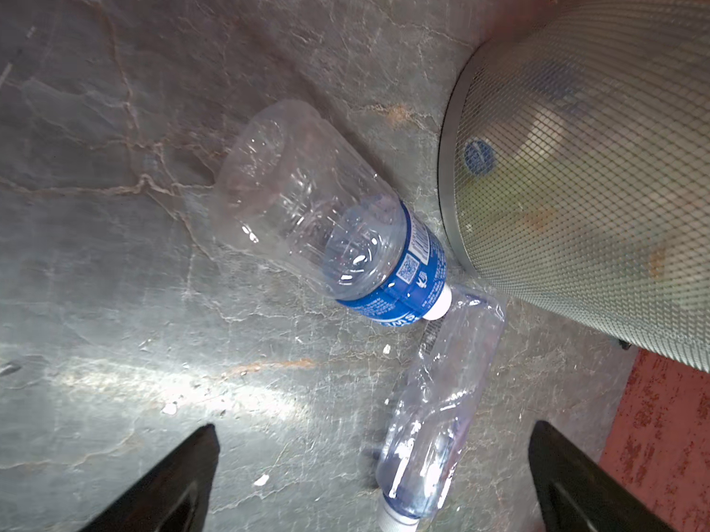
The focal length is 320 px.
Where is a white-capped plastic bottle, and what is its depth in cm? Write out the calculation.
Location: (450, 367)
Edges: (398, 403), (468, 427)
Size in the image = sqrt((468 - 398)^2 + (427 - 403)^2) = 74 px
Actual size: about 5.5 cm
Distance = focal length * actual size / size in the image = 320 * 5.5 / 74 = 23.8 cm
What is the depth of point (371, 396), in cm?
24.7
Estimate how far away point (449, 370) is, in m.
0.228
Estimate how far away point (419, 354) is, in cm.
26.0
